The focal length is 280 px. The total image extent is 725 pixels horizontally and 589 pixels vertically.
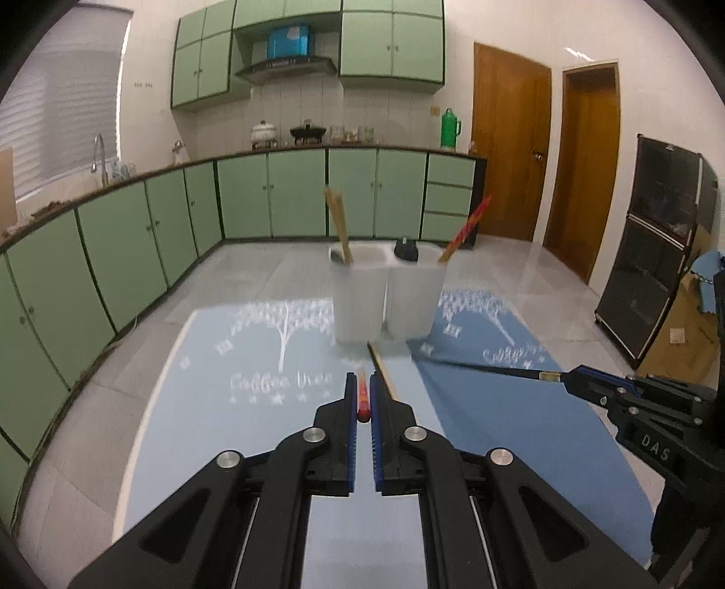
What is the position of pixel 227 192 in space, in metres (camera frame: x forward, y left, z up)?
(1.924, 1.093, 0.934)

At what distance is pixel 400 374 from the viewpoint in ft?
1.10

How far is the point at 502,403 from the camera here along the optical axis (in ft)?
0.96

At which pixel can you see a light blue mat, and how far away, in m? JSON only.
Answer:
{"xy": [236, 362], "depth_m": 0.340}

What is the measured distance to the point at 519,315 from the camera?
53.78 inches

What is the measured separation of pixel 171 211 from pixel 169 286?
476mm

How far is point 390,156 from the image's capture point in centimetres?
176.7

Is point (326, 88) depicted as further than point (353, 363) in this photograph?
Yes

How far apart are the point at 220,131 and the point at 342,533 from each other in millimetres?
3018

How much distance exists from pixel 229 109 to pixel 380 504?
3.01 meters

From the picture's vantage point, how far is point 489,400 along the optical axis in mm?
298

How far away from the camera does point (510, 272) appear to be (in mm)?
1835

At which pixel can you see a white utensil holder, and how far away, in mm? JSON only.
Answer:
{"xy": [385, 298], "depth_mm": 359}

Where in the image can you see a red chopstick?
(362,399)

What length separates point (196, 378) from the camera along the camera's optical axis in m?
0.31

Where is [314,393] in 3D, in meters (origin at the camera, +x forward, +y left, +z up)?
(0.308, 0.055, -0.099)

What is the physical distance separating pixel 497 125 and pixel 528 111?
421 mm

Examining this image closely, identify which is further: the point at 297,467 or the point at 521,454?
the point at 521,454

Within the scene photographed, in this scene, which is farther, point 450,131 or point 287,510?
point 450,131

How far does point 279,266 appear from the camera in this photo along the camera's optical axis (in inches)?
70.25
